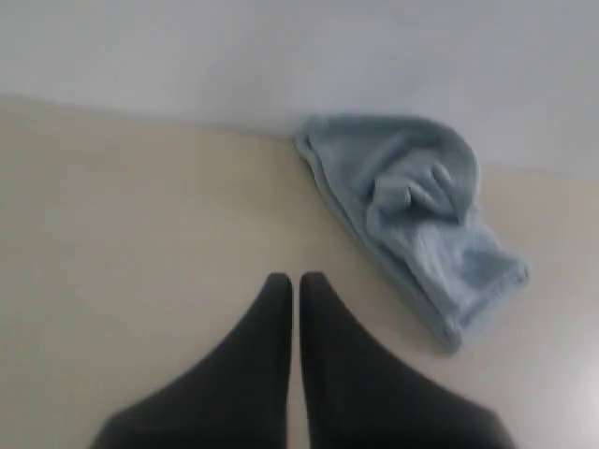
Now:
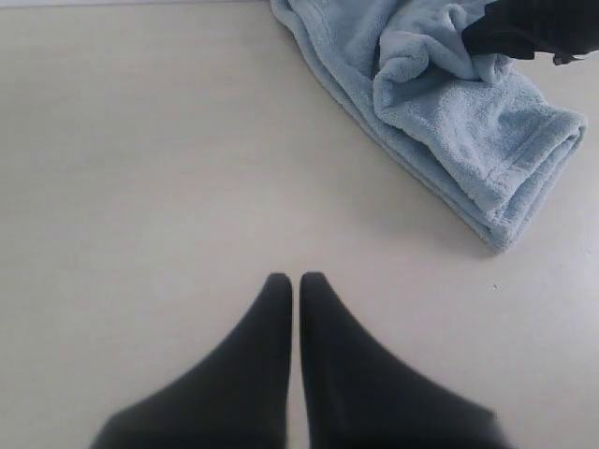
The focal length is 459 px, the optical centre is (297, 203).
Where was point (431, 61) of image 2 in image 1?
[413, 200]
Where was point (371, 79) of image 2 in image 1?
[366, 207]
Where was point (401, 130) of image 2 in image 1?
[386, 247]
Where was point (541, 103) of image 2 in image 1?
[496, 248]
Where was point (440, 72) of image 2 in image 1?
[419, 210]
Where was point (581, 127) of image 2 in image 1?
[527, 272]
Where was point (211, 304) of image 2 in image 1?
hidden
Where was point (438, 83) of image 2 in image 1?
[417, 218]
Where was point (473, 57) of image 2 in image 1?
[443, 203]
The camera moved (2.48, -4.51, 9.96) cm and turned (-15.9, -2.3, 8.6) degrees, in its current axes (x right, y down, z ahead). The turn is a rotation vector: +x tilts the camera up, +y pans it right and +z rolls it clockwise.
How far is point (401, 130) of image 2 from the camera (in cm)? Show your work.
Same point in image 1: (386, 247)
Lens distortion: small
Without the rotation = (386, 247) rotated by (15.9, 2.3, -8.6) degrees = (403, 103)
Shift in y = 103 - 130 = -27 px
Pixels from centre = 103 - 203 = -100 px
Depth = (focal length * move down - pixels from centre * move ahead) / shift = (459 * (-4.51) - (-100) * 9.96) / (-27) = (-2070.09 - (-996)) / (-27) = -1074.09 / (-27) = 39.8 cm
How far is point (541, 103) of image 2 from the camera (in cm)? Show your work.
Same point in image 1: (496, 248)
Lens distortion: small
Without the rotation = (496, 248) rotated by (15.9, 2.3, -8.6) degrees = (518, 86)
Shift in x = 518 - 541 = -23 px
Pixels from centre = 518 - 297 = 221 px
Depth = (focal length * move right - pixels from centre * move ahead) / shift = (459 * 2.48 - 221 * 9.96) / (-23) = (1138.32 - 2201.16) / (-23) = -1062.84 / (-23) = 46.2 cm
